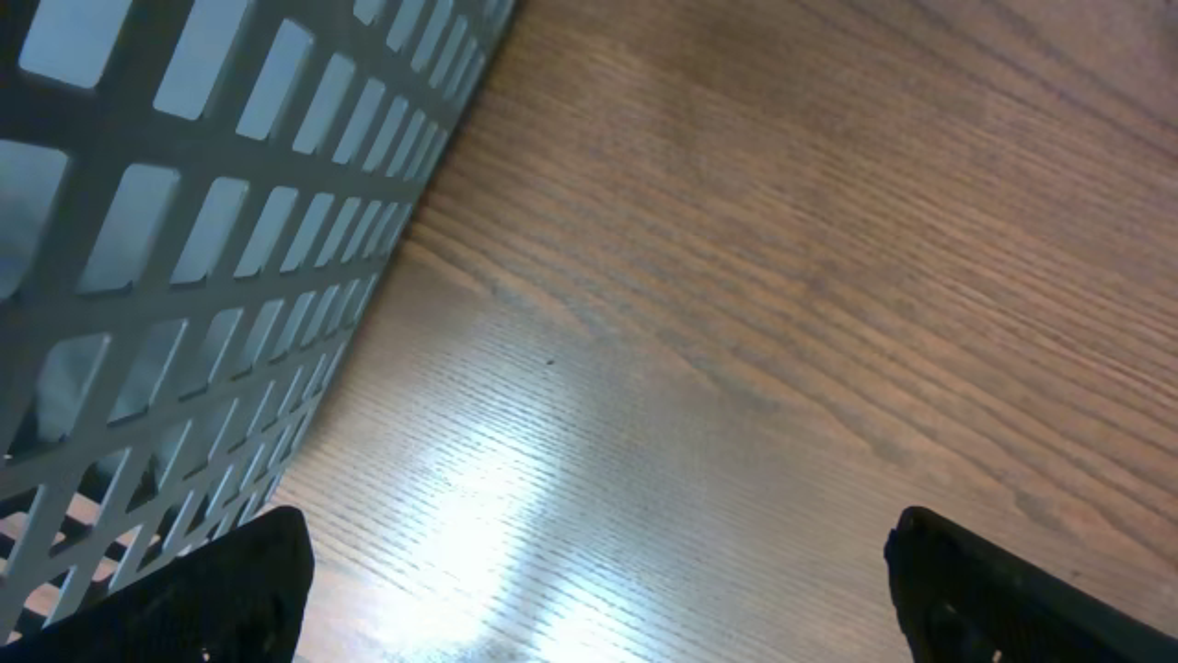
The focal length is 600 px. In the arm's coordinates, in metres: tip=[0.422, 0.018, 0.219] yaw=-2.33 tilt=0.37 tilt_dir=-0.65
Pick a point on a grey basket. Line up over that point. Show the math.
Grey basket: at (227, 127)
Going straight down, the gripper lands at: (608, 358)
Offset right in the picture ≈ -0.079 m
Offset up in the picture ≈ 0.073 m
Picture right, in the arm's axes = (cos(yaw), sin(yaw)) = (cos(-2.33), sin(-2.33)) = (-0.688, -0.725)
Picture up, in the arm's axes = (-sin(yaw), cos(yaw)) = (0.725, -0.688)
Move = offset right × picture right + offset up × picture up = -0.079 × (-0.688, -0.725) + 0.073 × (0.725, -0.688) = (0.107, 0.007) m
Target = tip + move = (0.422, 0.018) + (0.107, 0.007) = (0.529, 0.025) m
Length of the move = √(0.107² + 0.007²) = 0.107 m
Lined up already (within 0.02 m)? 0.107 ≥ 0.02, so no
